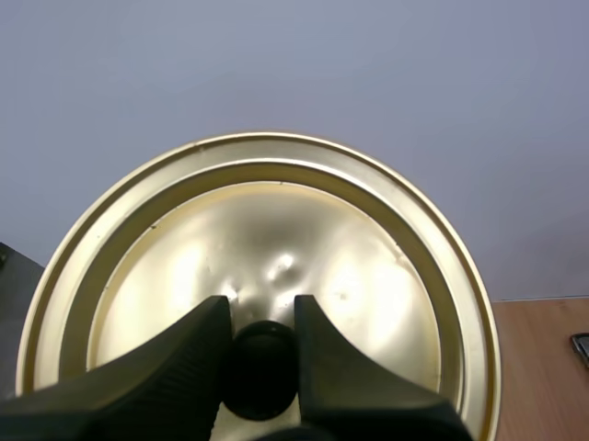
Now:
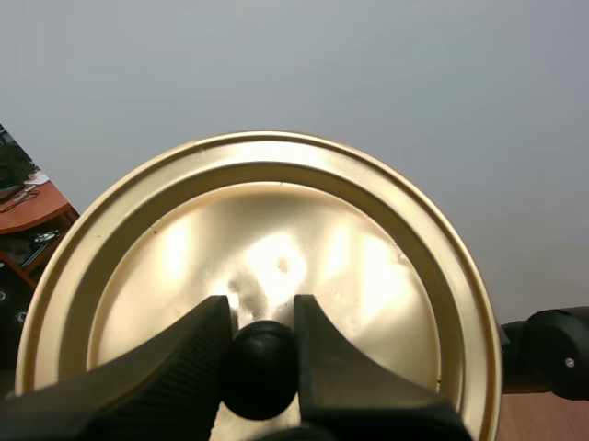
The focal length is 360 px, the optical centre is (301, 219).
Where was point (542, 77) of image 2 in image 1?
out of view
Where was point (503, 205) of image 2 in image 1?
[535, 158]
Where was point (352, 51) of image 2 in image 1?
out of view
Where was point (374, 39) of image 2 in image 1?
out of view
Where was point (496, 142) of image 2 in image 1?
[556, 61]
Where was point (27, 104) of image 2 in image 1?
out of view
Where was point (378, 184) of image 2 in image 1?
moved
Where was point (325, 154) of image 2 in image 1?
moved
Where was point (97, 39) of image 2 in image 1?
out of view
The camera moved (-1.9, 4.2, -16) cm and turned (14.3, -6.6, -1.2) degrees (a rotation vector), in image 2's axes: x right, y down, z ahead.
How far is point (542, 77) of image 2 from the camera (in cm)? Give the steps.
Same point in image 1: out of view, so can't triangulate
Estimated depth ≈ 34.2 cm
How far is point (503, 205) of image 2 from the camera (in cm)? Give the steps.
Same point in image 1: (535, 158)
Lens distortion: small
Corrected for the turn = (535, 158) rotated by (-14.3, 6.6, 1.2) degrees = (597, 253)
Disparity in x = 597 - 503 = 94 px
Pixels from centre = 597 - 301 = 296 px
Depth = (focal length × move right - pixels from centre × move ahead) / disparity = (360 × (-1.9) - 296 × (-16)) / 94 = (-684 - (-4736)) / 94 = 4052 / 94 = 43.1 cm
